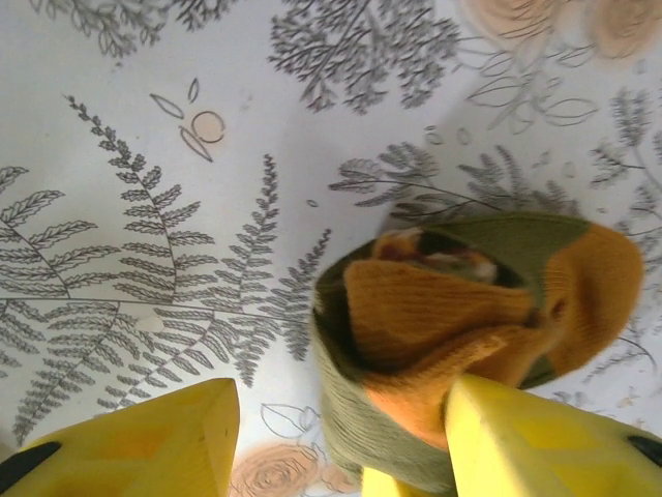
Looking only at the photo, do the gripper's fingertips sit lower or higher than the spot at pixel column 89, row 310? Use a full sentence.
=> The gripper's fingertips are lower in the photo.
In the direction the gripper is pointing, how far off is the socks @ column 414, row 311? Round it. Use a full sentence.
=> Along the gripper's pointing direction, the socks @ column 414, row 311 lies ahead of the fingertips by 1 centimetre.
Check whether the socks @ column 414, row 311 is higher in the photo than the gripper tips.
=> Yes.
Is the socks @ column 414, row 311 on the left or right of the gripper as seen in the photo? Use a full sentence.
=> The lateral correction needed for the socks @ column 414, row 311 is to the right.
